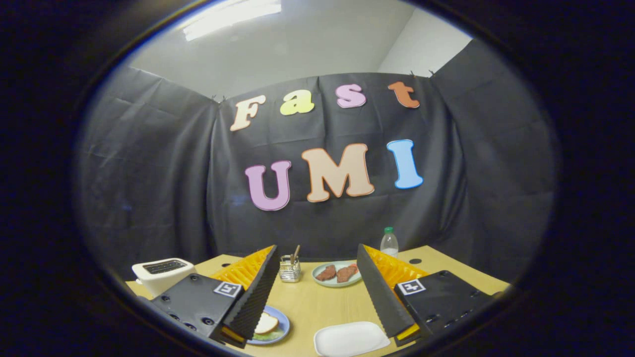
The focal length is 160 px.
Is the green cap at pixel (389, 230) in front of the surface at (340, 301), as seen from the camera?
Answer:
no
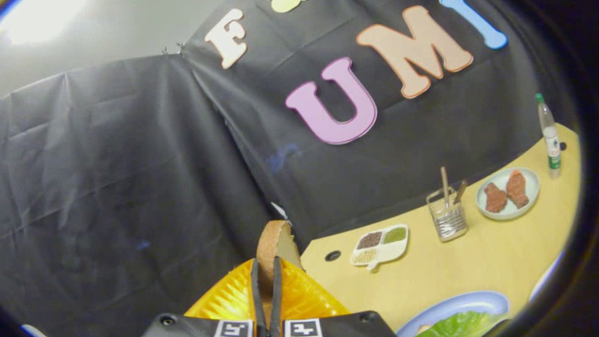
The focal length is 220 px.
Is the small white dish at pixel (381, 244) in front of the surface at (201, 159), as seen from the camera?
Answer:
yes
